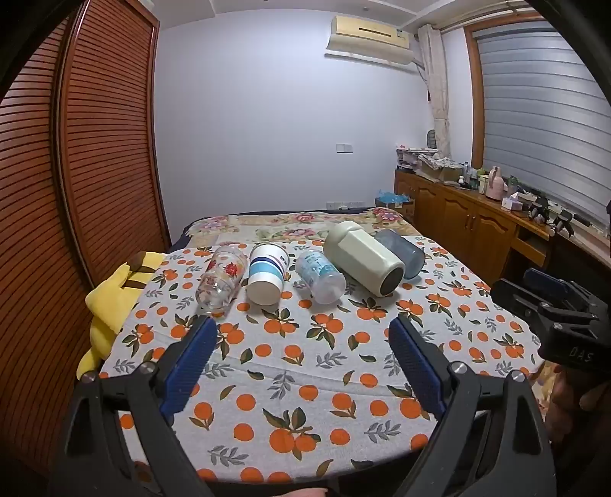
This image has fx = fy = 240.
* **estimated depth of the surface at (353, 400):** 0.21 m.
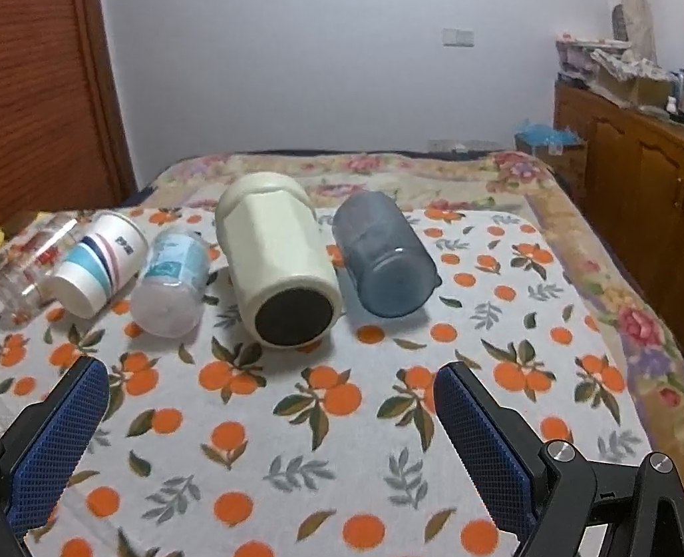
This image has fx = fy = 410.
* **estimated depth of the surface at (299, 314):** 0.27 m.
